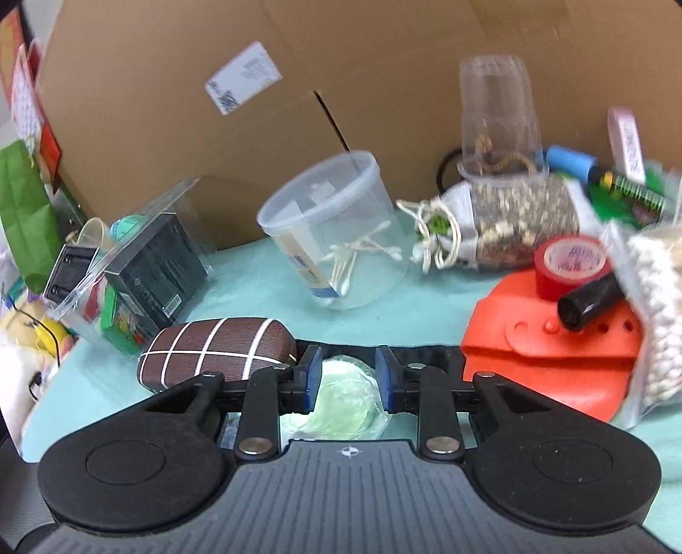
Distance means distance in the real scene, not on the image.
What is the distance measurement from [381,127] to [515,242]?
139 millimetres

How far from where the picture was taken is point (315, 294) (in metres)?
0.229

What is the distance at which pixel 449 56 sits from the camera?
0.174 m

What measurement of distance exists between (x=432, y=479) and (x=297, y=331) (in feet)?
0.612

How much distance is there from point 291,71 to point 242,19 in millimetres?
68

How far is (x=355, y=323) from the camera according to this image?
0.681ft

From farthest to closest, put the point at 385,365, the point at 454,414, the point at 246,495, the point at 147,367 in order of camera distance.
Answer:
the point at 147,367 → the point at 385,365 → the point at 454,414 → the point at 246,495

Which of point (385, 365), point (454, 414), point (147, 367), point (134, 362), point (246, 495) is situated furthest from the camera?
point (134, 362)

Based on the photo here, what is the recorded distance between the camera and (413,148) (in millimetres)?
236

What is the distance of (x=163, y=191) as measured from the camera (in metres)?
0.374

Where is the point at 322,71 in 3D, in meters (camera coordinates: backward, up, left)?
(-0.210, 0.161, 0.022)

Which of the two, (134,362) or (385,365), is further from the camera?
(134,362)

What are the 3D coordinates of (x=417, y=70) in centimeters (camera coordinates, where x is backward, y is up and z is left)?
(-18.9, 14.8, -4.7)

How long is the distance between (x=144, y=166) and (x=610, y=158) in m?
0.519

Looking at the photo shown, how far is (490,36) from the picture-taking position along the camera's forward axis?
0.499 feet

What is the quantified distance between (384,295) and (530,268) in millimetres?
99

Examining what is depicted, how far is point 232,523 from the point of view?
0.035m

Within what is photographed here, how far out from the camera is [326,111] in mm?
236

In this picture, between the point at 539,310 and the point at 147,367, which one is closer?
the point at 539,310

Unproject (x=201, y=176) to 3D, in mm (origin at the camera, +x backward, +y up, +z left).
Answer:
(-330, 118, 175)

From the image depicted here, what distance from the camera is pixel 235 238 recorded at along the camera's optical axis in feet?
1.283

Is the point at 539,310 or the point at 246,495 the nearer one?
the point at 246,495

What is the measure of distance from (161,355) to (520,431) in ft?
0.784
